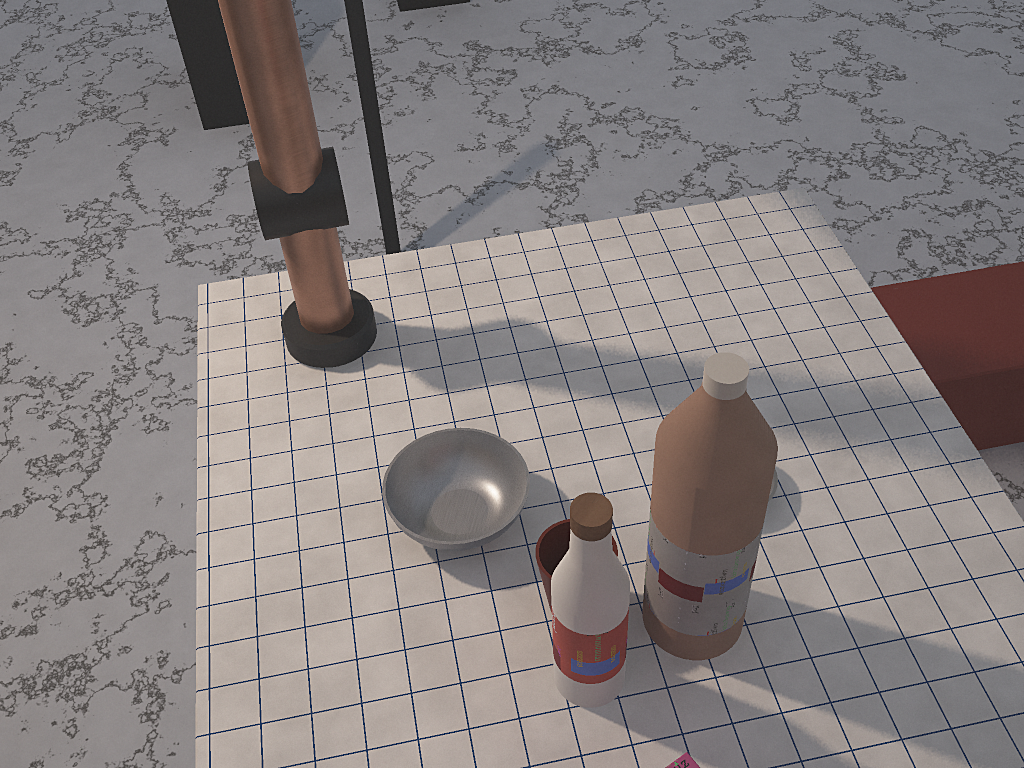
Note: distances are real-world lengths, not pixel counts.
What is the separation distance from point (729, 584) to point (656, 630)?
0.343 feet

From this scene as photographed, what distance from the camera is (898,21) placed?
11.189 feet

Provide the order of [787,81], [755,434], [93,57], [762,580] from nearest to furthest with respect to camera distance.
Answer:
1. [755,434]
2. [762,580]
3. [787,81]
4. [93,57]

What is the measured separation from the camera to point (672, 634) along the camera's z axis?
0.91 metres

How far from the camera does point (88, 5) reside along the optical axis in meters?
3.74

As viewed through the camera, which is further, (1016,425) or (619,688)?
(1016,425)

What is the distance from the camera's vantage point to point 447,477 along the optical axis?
106.8 cm

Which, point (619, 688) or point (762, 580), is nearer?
point (619, 688)

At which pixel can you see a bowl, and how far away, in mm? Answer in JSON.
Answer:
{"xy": [456, 488], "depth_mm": 1063}

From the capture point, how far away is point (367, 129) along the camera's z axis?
2.39 metres

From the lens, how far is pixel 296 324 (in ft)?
3.91

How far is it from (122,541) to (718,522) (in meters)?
1.65

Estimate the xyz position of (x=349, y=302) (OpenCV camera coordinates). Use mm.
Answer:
(-177, -89, 1181)

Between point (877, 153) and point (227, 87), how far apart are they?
1.81 meters

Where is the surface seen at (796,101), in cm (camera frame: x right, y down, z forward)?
(81.8, -81.3, 312.2)

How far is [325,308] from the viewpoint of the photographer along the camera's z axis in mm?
1155

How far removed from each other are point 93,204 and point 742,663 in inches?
98.87

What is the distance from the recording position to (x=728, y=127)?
9.993ft
